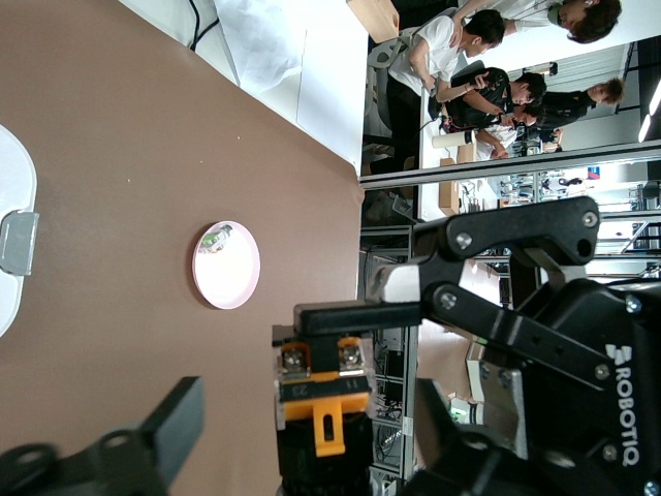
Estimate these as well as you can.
Which one is more distant from the lens: the pink plate at column 227, row 264 or pixel column 354, row 134?
a) pixel column 354, row 134
b) the pink plate at column 227, row 264
a
Camera distance of pixel column 230, row 358?
a) 56 centimetres
b) 85 centimetres
b
At what distance from the camera does pixel column 339, row 174 appear?
a) 461 centimetres
b) 881 centimetres
c) 126 centimetres
d) 241 centimetres
c
distance from camera to pixel column 452, row 132?
a) 372 centimetres
b) 103 centimetres
c) 158 centimetres
d) 243 centimetres
d
Please estimate how far the switch at column 323, row 398 lies from the pink plate at column 227, row 264.
a) 73 centimetres
b) 178 centimetres
c) 114 centimetres
a
Could you estimate how far the switch at column 323, row 398 is from the camera?
a) 4 centimetres
b) 2 centimetres
c) 7 centimetres
d) 12 centimetres
d
Find which of pixel column 23, row 111 and pixel column 90, row 472 lies farther from the camera.
a) pixel column 90, row 472
b) pixel column 23, row 111
b
Quick one: depth of pixel column 93, row 79?
a) 61 centimetres
b) 19 centimetres
c) 11 centimetres
d) 34 centimetres
a
